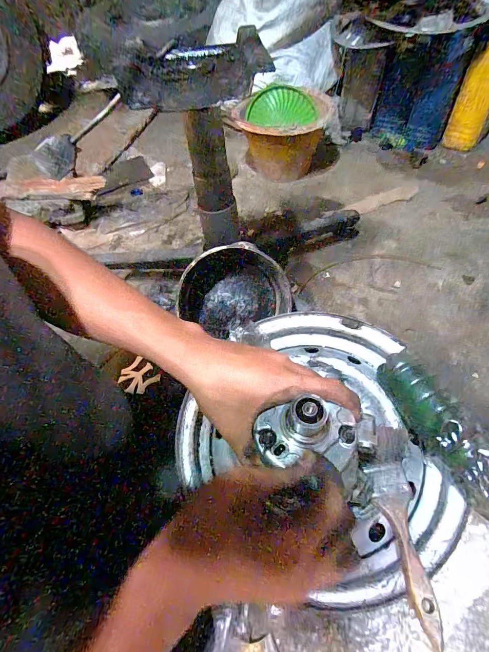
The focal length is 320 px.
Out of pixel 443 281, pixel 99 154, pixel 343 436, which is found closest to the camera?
pixel 343 436

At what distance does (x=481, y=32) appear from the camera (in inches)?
31.03

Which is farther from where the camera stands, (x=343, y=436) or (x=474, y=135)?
(x=474, y=135)

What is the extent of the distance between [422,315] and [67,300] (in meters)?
0.645

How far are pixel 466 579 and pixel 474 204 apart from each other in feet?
2.776

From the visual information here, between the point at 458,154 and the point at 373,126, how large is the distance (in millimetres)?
282

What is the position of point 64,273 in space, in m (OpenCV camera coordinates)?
(-0.166, -0.048, 0.306)

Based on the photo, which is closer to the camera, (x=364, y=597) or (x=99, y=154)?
(x=364, y=597)

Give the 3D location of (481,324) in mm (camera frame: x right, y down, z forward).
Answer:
(475, -2, 636)

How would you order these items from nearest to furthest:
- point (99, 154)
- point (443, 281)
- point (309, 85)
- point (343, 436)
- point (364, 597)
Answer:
1. point (343, 436)
2. point (364, 597)
3. point (443, 281)
4. point (309, 85)
5. point (99, 154)

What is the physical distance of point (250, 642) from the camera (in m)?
0.416

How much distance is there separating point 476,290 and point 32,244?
2.583 feet

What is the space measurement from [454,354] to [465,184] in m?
0.551

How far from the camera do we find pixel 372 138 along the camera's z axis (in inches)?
42.59

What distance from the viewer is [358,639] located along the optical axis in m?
0.365

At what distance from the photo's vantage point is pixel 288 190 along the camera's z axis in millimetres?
935

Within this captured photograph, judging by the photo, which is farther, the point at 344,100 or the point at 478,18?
the point at 344,100

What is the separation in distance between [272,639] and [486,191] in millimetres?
1076

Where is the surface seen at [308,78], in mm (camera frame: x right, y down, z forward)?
(188, -725, 959)

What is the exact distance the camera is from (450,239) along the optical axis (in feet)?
2.553

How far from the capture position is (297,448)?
0.878 feet

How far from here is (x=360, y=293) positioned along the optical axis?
721 mm

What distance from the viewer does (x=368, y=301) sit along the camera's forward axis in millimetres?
707
